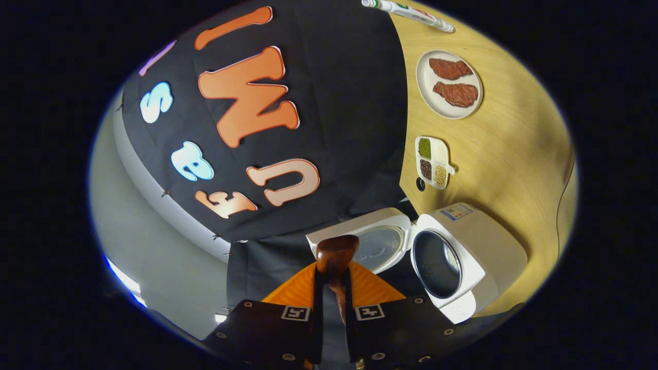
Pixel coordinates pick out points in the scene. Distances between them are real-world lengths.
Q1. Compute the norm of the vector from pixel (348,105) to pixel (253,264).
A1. 1.155 m

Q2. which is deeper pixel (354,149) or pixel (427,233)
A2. Pixel (354,149)

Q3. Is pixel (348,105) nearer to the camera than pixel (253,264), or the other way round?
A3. Pixel (348,105)

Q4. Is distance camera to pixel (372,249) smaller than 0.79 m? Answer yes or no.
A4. Yes

